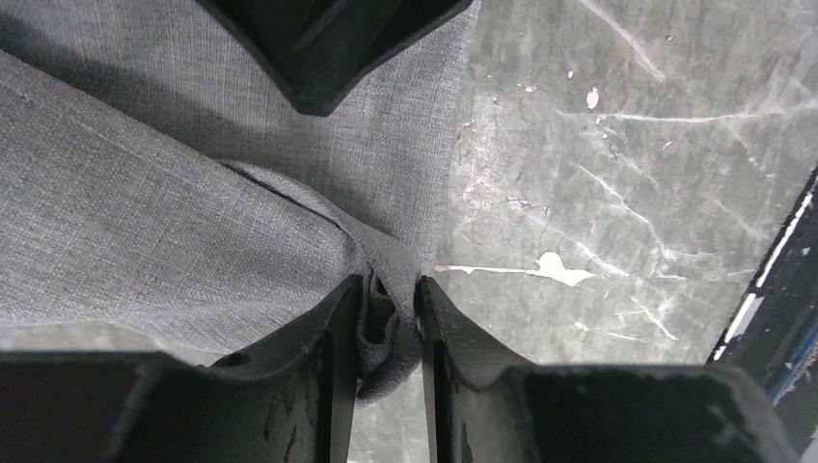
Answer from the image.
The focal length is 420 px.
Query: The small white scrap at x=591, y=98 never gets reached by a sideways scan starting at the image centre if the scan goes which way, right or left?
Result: left
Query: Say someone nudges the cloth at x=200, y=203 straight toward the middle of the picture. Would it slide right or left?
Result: right
